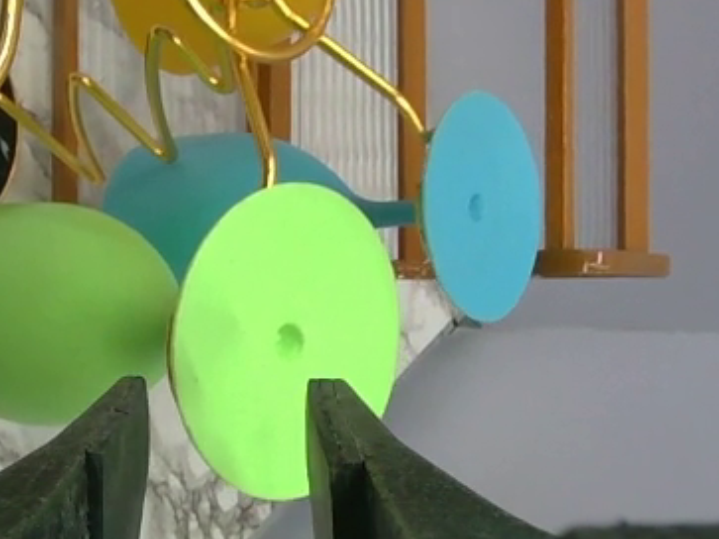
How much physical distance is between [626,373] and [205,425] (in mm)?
652

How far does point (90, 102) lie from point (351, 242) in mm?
359

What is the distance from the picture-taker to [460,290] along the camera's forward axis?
0.811 feet

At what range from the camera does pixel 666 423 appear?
2.192 feet

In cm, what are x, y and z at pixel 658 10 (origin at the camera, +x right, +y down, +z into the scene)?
(23.7, -20.7, 66.1)

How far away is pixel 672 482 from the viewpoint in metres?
0.61

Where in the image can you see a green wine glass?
[36,312]

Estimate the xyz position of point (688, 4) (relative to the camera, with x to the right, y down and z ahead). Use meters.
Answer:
(0.255, -0.207, 0.648)

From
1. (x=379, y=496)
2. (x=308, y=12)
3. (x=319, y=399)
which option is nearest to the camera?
(x=379, y=496)

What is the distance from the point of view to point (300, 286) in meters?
0.18

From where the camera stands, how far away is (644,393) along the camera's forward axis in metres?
0.71

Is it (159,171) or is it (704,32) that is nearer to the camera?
(159,171)

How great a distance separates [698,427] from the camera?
0.66m

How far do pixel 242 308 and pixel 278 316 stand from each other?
0.41 inches

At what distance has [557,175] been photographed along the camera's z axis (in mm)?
348

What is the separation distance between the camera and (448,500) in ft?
0.29

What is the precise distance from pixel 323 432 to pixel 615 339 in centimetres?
73.7

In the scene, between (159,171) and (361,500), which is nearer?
(361,500)
